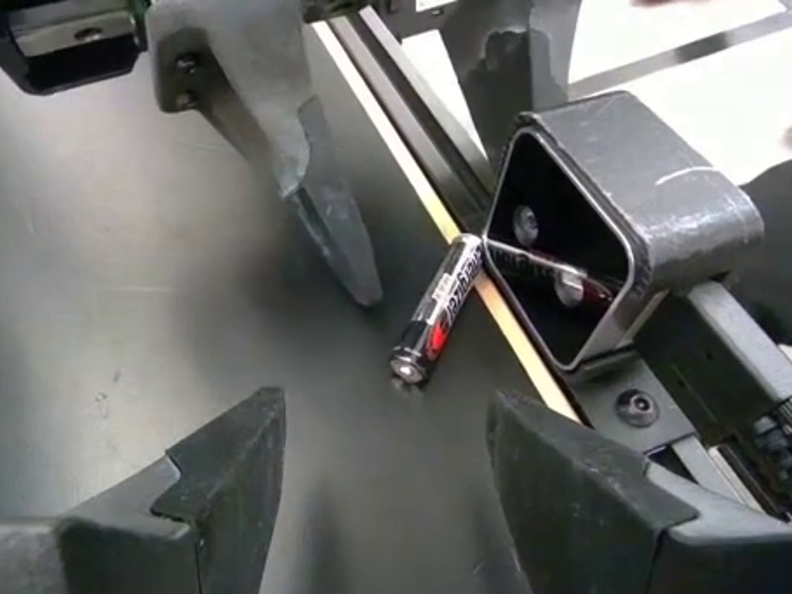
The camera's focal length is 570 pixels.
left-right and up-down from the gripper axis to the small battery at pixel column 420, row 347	right by 1.0 cm, then up by 0.2 cm
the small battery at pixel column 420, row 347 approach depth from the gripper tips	3.1 cm
